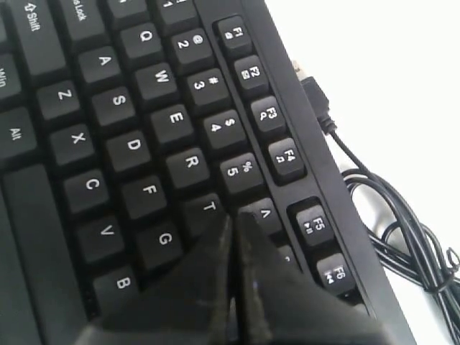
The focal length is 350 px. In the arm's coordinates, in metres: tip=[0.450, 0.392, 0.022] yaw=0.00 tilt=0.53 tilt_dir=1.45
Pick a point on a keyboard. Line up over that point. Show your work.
Keyboard: pixel (157, 118)
Where the gripper would land: (230, 254)
Offset right in the image: about -0.030 m
Offset up in the image: about 0.052 m
Image right, in the arm's axes = (cos(yaw), sin(yaw)) = (cos(0.00), sin(0.00)) = (1.000, 0.000)
Image up, in the arm's axes = (-sin(yaw), cos(yaw)) = (0.000, 1.000)
Move = offset right * image right + offset up * image up = -0.030 * (1.000, 0.000) + 0.052 * (0.000, 1.000) = (-0.030, 0.052) m
New position = tip + move = (0.450, 0.392) + (-0.030, 0.052) = (0.420, 0.444) m
Length of the move = sqrt((-0.030)^2 + 0.052^2) = 0.060 m
Lined up already (within 0.02 m)? 0.060 >= 0.02, so no
